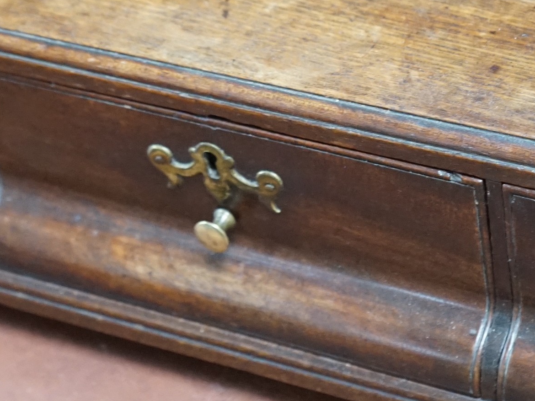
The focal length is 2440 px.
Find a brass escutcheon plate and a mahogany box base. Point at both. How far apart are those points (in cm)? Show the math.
Brass escutcheon plate: pixel (216, 173), depth ~ 79.5 cm
Mahogany box base: pixel (425, 128), depth ~ 74.4 cm
Difference across the image ~ 6.8 cm
Depth difference = 79.5 - 74.4 = 5.1 cm
Distance = sqrt(difference across the image**2 + depth difference**2) = sqrt(6.8**2 + 5.1**2) = 8.5 cm
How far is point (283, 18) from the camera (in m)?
0.79
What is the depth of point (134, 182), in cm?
82.0
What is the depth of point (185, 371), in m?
0.85
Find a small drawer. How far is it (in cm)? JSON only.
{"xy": [269, 255], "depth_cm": 81.6}
